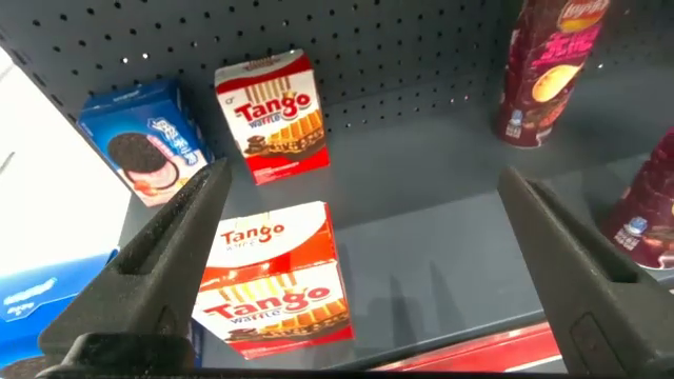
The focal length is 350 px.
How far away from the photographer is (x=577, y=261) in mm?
81

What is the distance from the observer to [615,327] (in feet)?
0.23

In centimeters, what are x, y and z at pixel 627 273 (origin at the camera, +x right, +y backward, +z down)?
(6.5, -7.7, 1.8)

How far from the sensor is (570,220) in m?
0.09

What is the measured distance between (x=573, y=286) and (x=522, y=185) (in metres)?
0.04

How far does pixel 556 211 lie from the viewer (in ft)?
0.31

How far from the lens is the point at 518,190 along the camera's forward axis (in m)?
0.11

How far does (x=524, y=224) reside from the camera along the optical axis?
0.347 ft

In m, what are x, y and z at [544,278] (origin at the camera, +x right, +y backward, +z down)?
(0.058, -0.096, 0.024)

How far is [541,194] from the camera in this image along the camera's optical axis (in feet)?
0.34

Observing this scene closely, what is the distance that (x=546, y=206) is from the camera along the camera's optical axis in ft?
0.32

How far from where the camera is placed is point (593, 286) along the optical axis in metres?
0.07

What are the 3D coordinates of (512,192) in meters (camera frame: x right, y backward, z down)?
(0.058, -0.113, 0.000)
